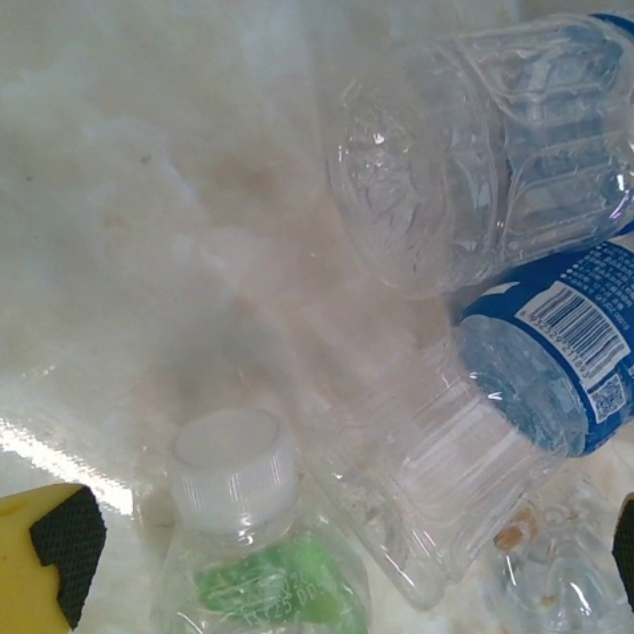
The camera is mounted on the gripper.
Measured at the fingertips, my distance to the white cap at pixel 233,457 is 47 mm.
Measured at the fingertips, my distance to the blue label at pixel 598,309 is 99 mm.
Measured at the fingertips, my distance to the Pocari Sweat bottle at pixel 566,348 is 83 mm.
